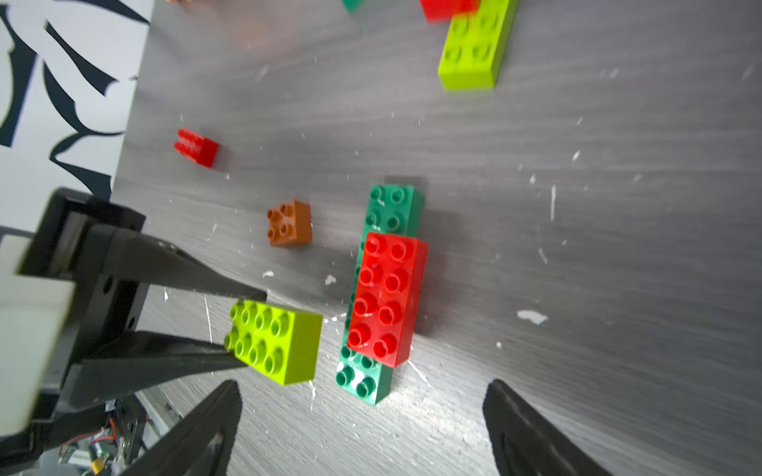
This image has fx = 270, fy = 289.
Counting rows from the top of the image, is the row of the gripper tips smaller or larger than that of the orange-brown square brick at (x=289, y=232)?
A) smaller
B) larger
B)
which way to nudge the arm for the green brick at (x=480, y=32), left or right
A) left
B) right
B)
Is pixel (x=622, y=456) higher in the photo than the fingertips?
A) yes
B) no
B)
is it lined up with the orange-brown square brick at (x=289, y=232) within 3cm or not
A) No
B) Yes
A)
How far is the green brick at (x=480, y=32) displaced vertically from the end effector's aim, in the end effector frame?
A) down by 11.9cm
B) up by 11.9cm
B)
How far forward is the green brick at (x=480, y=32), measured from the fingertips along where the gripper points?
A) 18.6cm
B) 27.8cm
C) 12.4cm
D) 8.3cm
C)
